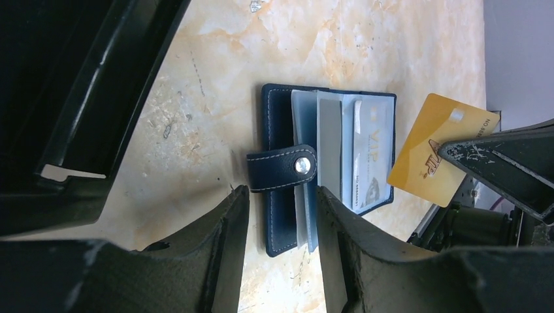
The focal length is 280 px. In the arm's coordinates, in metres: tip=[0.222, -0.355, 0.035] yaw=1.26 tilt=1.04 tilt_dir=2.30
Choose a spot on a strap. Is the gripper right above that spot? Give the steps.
Strap: at (282, 168)
Spot straight below the gripper: (280, 192)
Offset right in the image ~ 0.001 m
Offset up in the image ~ 0.013 m
Image right, in the arm's axes = (cos(yaw), sin(yaw)) = (cos(1.26), sin(1.26)) = (0.306, 0.952)
Image up, in the arm's axes = (-sin(yaw), cos(yaw)) = (-0.952, 0.306)
Move = offset right * image right + offset up * image up = 0.001 * (0.306, 0.952) + 0.013 * (-0.952, 0.306) = (-0.012, 0.005) m
Target = tip + move = (0.222, -0.355) + (-0.012, 0.005) = (0.210, -0.350) m
Length of the move = sqrt((-0.012)**2 + 0.005**2) = 0.013 m
Lined up (within 0.02 m)? 0.013 < 0.02, so yes
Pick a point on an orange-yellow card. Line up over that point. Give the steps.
Orange-yellow card: at (436, 155)
Spot straight below the gripper: (280, 192)
Offset right in the image ~ 0.154 m
Offset up in the image ~ 0.017 m
Image right, in the arm's axes = (cos(yaw), sin(yaw)) = (cos(1.26), sin(1.26)) = (0.306, 0.952)
Image up, in the arm's axes = (-sin(yaw), cos(yaw)) = (-0.952, 0.306)
Move = offset right * image right + offset up * image up = 0.154 * (0.306, 0.952) + 0.017 * (-0.952, 0.306) = (0.031, 0.152) m
Target = tip + move = (0.222, -0.355) + (0.031, 0.152) = (0.253, -0.203) m
Length of the move = sqrt(0.031**2 + 0.152**2) = 0.155 m
Lined up to begin with (within 0.02 m)? 0.155 >= 0.02, so no
